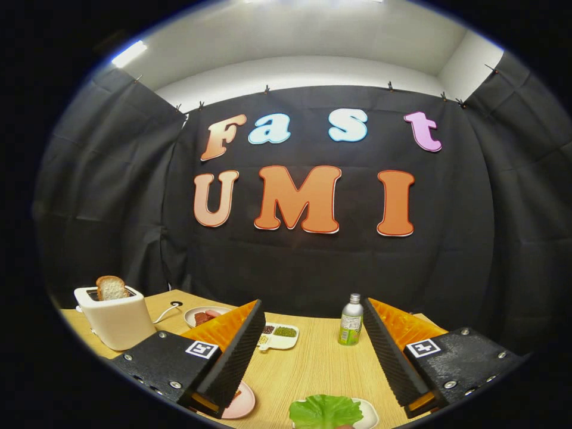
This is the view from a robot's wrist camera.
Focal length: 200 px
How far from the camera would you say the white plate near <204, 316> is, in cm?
about 53.7 centimetres
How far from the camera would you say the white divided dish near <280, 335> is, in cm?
about 47.7 centimetres
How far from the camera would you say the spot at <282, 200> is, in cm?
about 86.0 centimetres
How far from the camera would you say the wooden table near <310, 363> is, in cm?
about 33.6 centimetres
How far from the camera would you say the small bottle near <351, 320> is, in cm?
about 41.3 centimetres
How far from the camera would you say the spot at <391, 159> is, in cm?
about 75.3 centimetres
